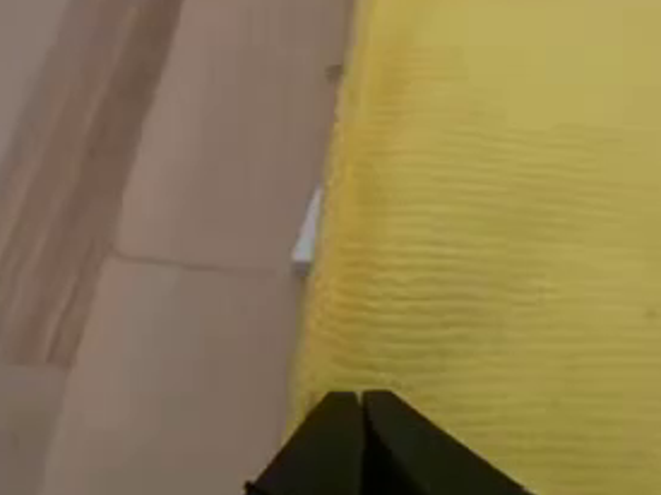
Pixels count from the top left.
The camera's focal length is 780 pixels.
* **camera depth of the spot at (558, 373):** 0.12 m
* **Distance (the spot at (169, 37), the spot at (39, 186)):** 0.04 m
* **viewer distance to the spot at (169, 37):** 0.15 m
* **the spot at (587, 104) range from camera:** 0.14 m
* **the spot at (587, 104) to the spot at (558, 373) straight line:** 0.05 m
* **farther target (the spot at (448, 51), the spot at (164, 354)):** the spot at (448, 51)
